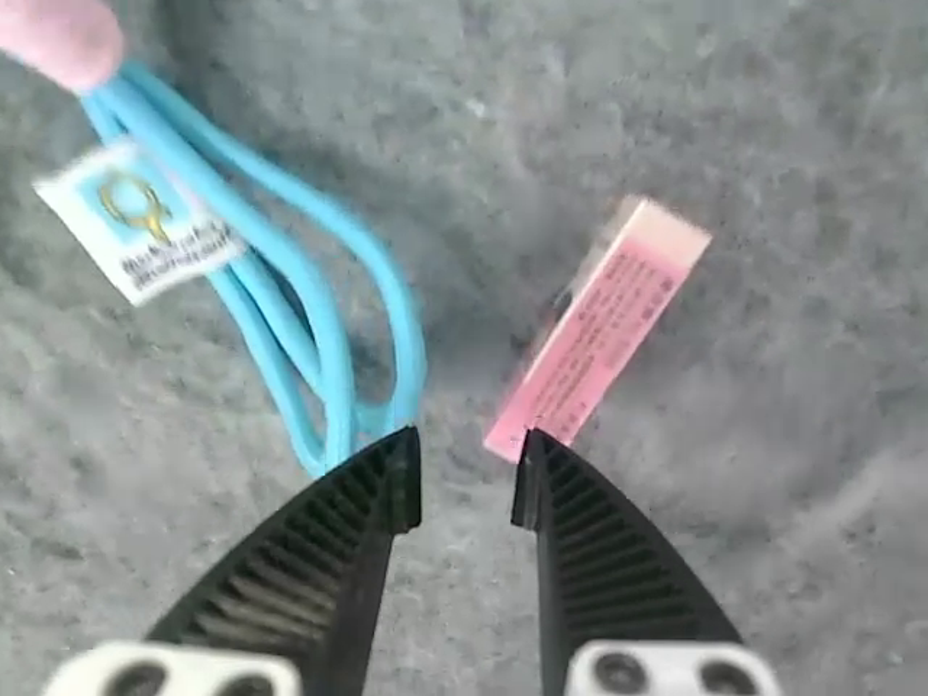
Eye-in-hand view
Q1. need width of the pink eraser
A1. About 1.7 cm.

Q2. The pink eraser — how long is it?
A2. Roughly 6.1 cm at its longest.

Q3. Depth estimate for the pink eraser, please.
A3. Approximately 13.3 cm.

